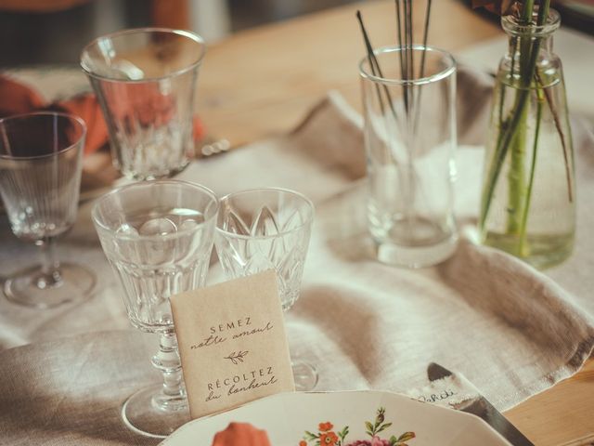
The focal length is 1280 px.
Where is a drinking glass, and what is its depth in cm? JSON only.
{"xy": [155, 273], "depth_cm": 70.6}
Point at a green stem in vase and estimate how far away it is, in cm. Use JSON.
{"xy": [532, 177], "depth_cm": 82.7}
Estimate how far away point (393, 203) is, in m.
0.900
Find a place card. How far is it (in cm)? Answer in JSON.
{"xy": [231, 342], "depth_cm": 70.3}
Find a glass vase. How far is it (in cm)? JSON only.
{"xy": [529, 151], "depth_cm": 82.5}
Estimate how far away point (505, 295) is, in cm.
82.4
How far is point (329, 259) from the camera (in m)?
0.896
